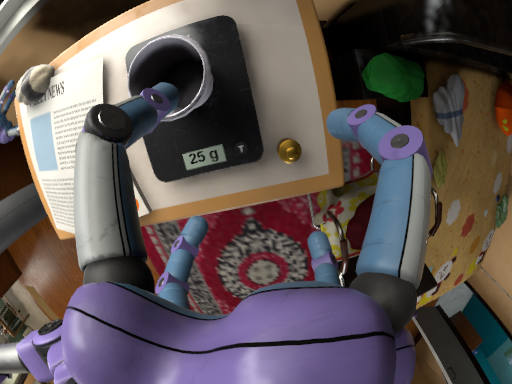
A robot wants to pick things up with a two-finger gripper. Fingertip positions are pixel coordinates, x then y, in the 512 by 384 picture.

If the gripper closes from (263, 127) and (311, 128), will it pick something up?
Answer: No

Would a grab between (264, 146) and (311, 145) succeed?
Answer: Yes

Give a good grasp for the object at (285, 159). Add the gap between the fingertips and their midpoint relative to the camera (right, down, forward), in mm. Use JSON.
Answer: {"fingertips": [[274, 162], [301, 136]], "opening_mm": 55, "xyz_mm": [46, -61, 302]}

